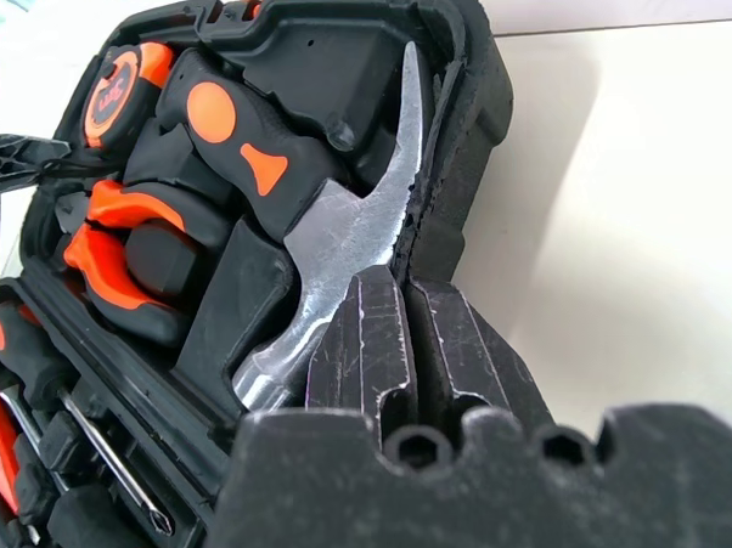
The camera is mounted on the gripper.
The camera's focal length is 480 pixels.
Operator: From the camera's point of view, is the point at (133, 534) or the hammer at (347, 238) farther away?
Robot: The point at (133, 534).
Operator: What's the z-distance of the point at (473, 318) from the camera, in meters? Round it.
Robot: ~0.08 meters.
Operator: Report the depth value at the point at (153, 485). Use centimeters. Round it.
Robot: ~15 centimeters.
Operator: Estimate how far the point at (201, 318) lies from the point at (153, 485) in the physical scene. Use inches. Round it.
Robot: ~2 inches.
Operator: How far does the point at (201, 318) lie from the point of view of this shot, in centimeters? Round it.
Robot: ~15 centimeters.
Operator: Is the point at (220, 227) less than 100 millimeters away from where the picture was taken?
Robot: No.
